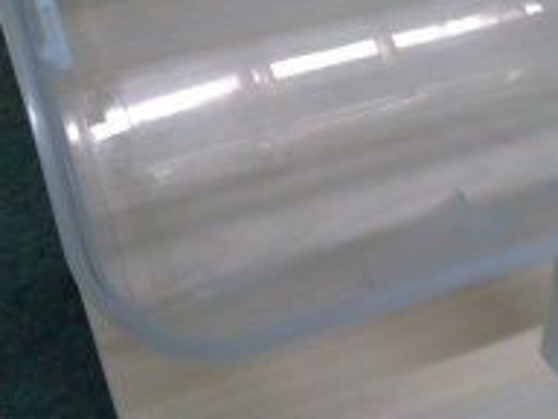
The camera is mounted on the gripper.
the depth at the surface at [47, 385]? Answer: 78.1 centimeters
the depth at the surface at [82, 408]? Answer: 78.1 centimeters
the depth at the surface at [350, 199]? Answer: 26.1 centimeters
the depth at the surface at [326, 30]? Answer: 28.1 centimeters
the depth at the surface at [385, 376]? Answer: 24.4 centimeters
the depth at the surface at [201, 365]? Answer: 23.5 centimeters
